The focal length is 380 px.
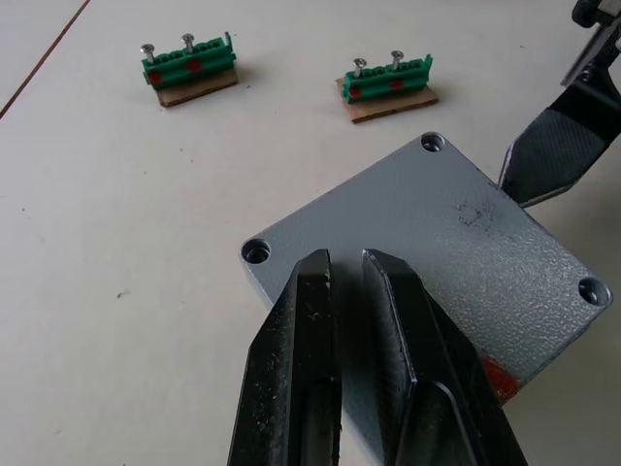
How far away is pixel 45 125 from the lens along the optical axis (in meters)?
0.19

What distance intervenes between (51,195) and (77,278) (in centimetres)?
4.6

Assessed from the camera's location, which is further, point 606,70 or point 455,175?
point 606,70

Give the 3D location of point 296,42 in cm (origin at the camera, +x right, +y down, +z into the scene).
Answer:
(-0.9, -11.5, 22.9)

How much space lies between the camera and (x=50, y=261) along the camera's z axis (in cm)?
16.2

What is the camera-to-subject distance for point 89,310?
15.4cm

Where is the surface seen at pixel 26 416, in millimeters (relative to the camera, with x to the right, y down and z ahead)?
(-103, 66, 136)

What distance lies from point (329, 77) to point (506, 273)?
156 mm

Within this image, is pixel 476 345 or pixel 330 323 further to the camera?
pixel 476 345

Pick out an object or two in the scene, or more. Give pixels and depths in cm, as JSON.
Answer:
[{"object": "lid", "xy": [437, 244], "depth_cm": 11.0}]

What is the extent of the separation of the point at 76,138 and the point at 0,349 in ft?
0.34

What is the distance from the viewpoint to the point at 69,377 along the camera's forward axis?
0.14m

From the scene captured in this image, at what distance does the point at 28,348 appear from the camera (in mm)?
146

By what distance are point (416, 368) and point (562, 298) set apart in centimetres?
6.5

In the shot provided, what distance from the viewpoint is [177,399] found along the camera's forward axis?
14.0cm

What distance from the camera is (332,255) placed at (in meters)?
0.11

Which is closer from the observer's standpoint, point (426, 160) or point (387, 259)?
point (387, 259)

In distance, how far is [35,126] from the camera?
19.4cm
